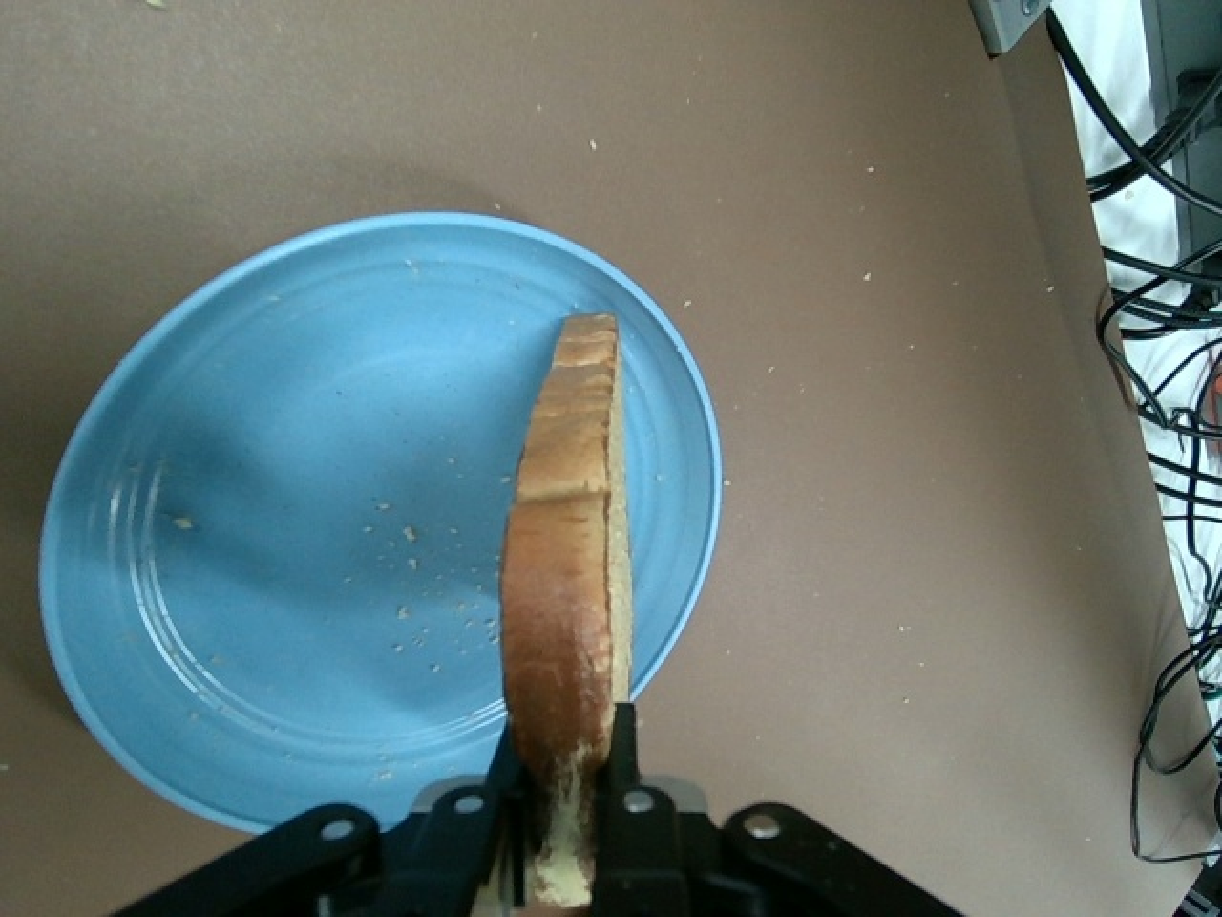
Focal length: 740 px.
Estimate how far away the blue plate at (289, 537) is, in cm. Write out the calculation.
Real span ≈ 19.1 cm
Opposite edges: (57, 677), (689, 351)
Apparent span = √((689 - 57)² + (677 - 351)²) = 711 px
Distance from the camera = focal length × real span / apparent span = 740 × 19.1 / 711 = 19.9 cm
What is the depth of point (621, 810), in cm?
11.5
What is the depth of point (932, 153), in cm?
30.6
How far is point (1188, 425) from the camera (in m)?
0.52
